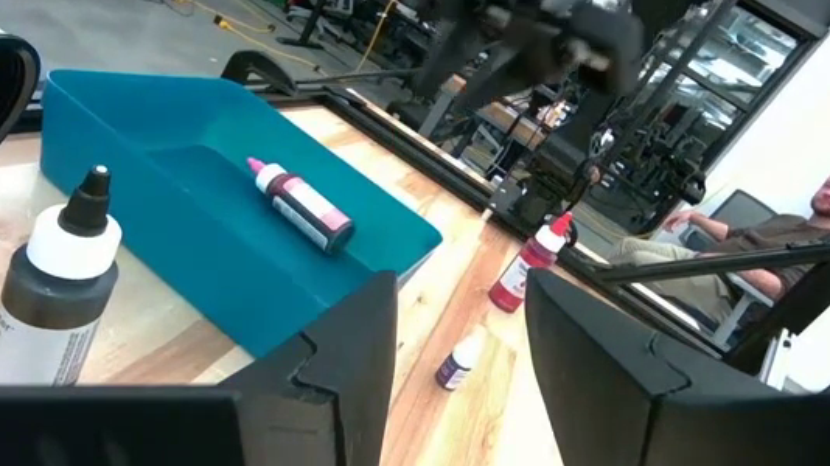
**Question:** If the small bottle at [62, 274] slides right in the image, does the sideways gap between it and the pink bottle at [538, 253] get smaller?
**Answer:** yes

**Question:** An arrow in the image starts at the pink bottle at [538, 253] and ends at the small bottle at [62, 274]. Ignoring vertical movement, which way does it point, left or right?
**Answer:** left

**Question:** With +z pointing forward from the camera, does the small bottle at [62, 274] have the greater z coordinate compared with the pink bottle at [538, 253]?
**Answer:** no

